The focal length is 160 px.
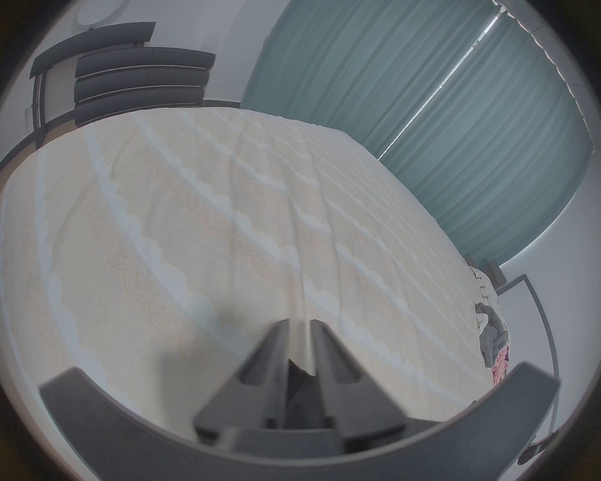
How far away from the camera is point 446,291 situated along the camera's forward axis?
32.1 centimetres

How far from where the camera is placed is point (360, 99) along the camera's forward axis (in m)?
1.041

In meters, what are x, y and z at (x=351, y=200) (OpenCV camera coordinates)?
(0.097, -0.075, 0.293)

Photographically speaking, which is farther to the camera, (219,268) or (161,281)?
(219,268)

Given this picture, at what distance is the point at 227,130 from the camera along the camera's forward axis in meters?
0.237

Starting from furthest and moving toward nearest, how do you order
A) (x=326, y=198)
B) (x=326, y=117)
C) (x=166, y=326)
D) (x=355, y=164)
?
1. (x=326, y=117)
2. (x=355, y=164)
3. (x=326, y=198)
4. (x=166, y=326)

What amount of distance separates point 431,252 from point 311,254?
461 mm

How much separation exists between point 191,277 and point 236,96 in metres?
2.192

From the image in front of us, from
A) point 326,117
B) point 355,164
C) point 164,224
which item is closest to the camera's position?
point 164,224

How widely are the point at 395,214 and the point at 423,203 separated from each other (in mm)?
1172

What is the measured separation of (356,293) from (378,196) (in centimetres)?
33.8

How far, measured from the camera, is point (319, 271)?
15.4 centimetres

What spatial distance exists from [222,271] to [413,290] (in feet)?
0.917

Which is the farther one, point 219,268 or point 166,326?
point 219,268

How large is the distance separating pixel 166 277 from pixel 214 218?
0.064 metres

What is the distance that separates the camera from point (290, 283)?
0.428 feet

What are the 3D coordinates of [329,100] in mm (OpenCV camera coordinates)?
(263, -1262, 1164)

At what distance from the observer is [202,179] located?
151 millimetres

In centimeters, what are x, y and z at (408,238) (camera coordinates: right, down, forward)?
(26.1, -0.5, 34.8)

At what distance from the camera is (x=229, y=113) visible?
286 millimetres

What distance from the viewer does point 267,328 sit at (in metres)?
0.100

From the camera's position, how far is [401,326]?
0.167 metres
